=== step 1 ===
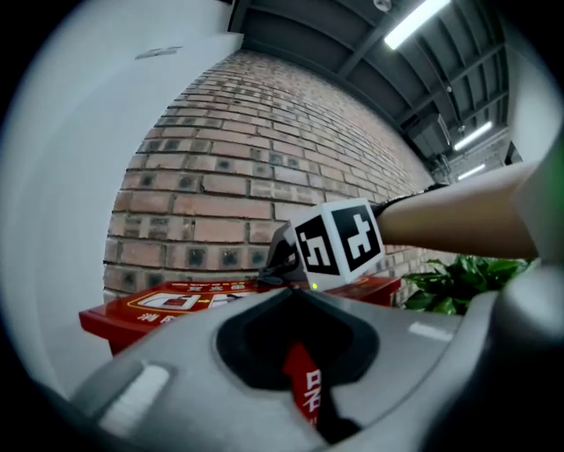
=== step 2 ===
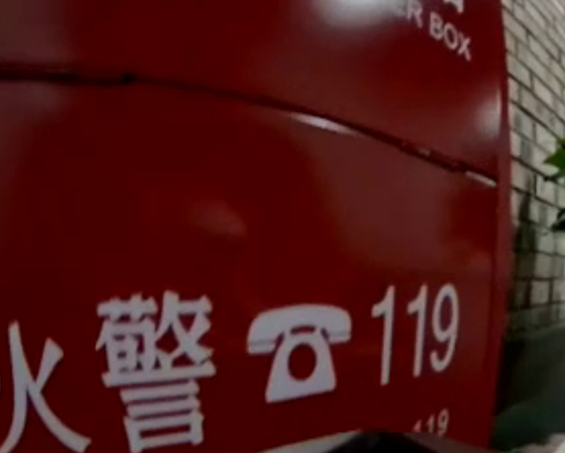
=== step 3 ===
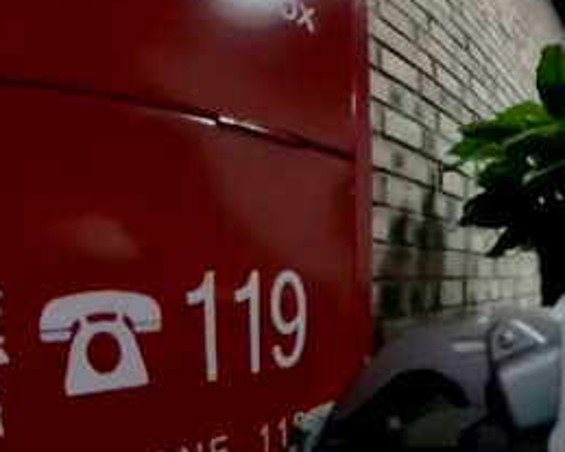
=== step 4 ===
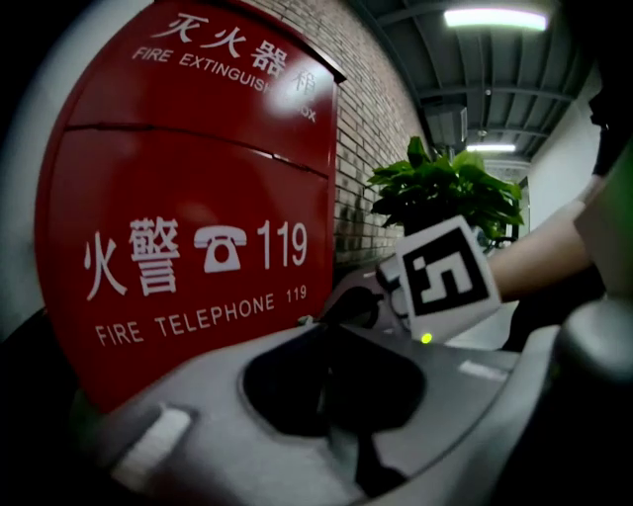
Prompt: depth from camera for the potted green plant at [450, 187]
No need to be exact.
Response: I'd estimate 30 cm.

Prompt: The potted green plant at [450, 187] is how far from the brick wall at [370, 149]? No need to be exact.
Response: The distance is about 54 cm.

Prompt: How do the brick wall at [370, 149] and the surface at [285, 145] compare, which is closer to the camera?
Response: The surface at [285, 145] is the nearer one.

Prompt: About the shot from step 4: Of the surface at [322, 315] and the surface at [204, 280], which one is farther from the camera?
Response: That's the surface at [322, 315].

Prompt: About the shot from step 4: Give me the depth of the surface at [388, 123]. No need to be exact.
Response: The surface at [388, 123] sits about 85 cm away.

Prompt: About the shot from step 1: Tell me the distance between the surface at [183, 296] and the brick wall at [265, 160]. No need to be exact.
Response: The distance is about 39 cm.

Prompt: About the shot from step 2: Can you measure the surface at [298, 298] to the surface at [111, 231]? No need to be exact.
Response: Somewhere around 7 cm.

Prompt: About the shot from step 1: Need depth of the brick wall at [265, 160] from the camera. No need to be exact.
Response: 38 cm.

